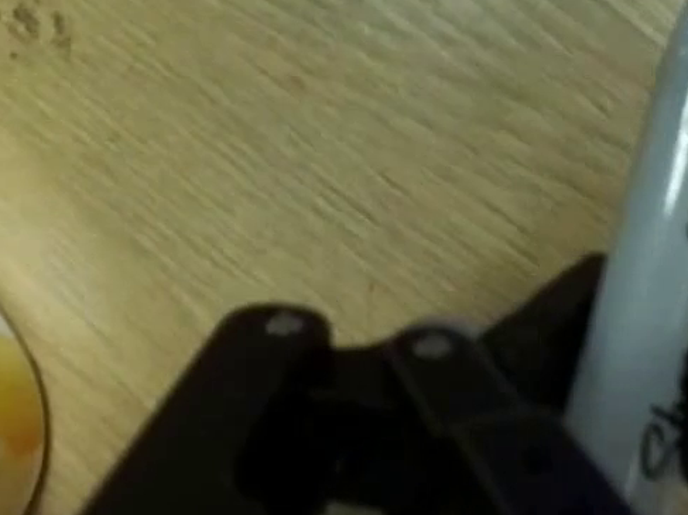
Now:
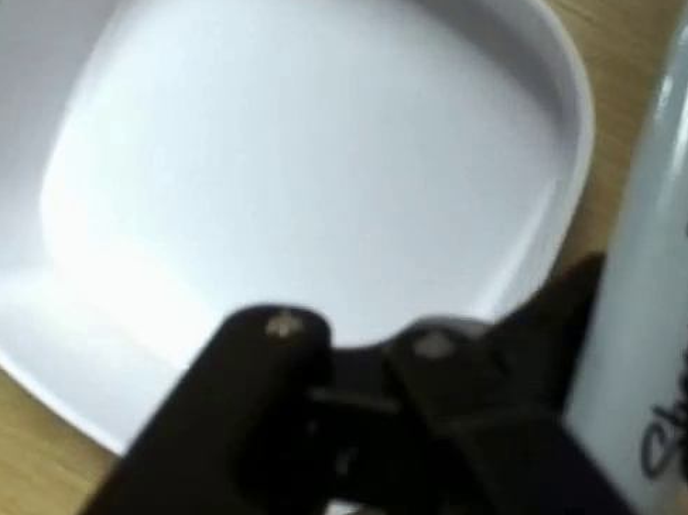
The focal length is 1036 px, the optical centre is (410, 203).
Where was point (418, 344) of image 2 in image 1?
on the gripper
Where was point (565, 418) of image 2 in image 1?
on the gripper
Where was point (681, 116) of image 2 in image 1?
moved
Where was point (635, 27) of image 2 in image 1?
[150, 355]
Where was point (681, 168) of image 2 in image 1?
moved
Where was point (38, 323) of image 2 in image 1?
out of view
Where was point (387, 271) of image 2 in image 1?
out of view
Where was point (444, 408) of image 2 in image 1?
on the gripper
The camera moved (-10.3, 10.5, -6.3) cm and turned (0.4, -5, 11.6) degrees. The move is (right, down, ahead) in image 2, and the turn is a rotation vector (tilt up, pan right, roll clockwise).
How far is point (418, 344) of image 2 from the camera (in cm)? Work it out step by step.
Match in image 1: it moves with the camera, so can't triangulate
Depth: about 12.3 cm
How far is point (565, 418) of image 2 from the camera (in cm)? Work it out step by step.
Match in image 1: it moves with the camera, so can't triangulate
Depth: about 10.3 cm
